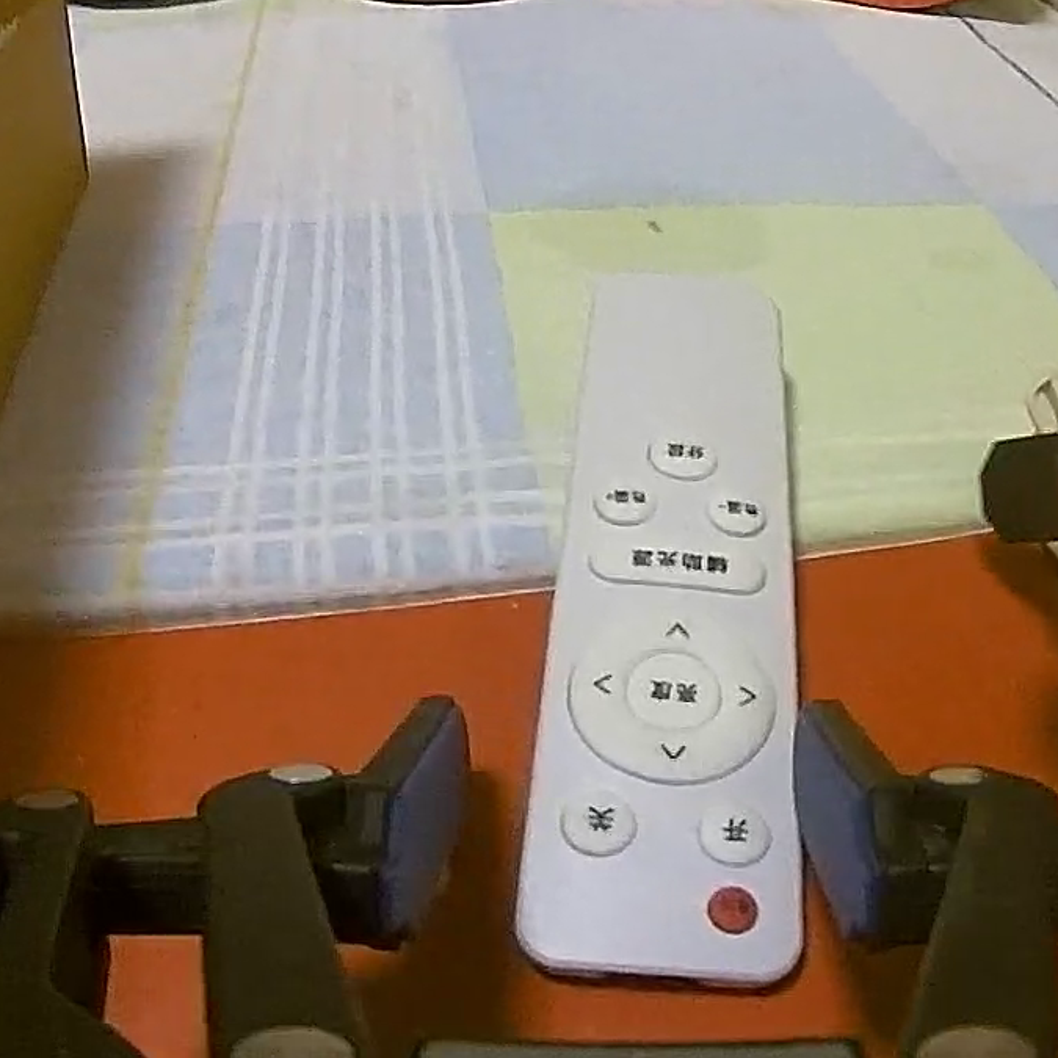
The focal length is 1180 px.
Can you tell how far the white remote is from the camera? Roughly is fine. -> I'd say 0.15 m.
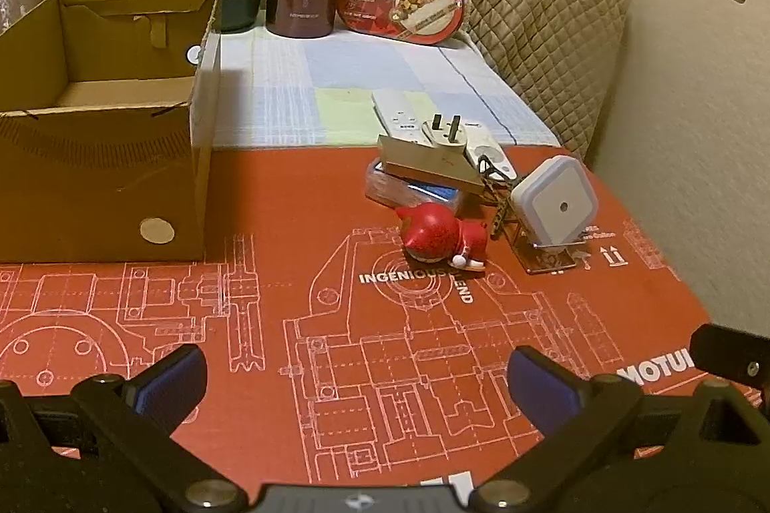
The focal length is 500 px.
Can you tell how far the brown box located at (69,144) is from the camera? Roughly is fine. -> I'd say 0.27 m.
